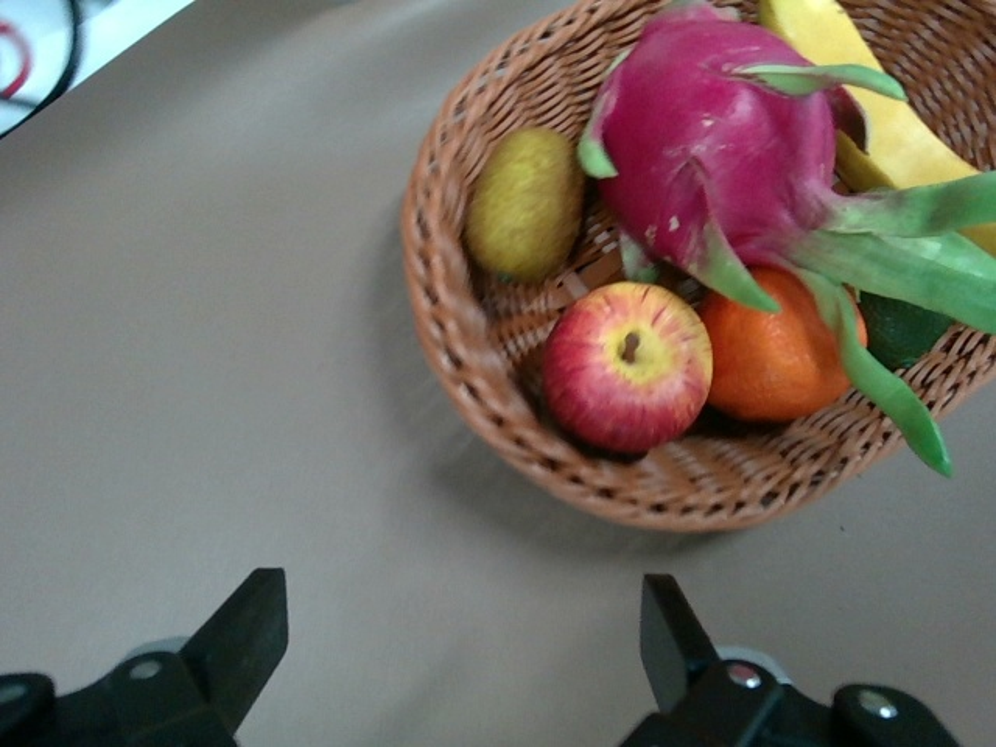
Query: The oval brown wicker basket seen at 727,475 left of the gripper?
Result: no
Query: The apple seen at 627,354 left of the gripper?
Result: no
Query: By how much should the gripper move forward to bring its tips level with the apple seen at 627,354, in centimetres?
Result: 8.5 centimetres
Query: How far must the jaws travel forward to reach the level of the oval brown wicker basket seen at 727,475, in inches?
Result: 3.9 inches
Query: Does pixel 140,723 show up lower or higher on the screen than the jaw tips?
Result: lower
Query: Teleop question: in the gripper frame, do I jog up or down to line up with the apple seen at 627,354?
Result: up
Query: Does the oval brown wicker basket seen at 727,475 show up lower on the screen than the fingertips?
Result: no
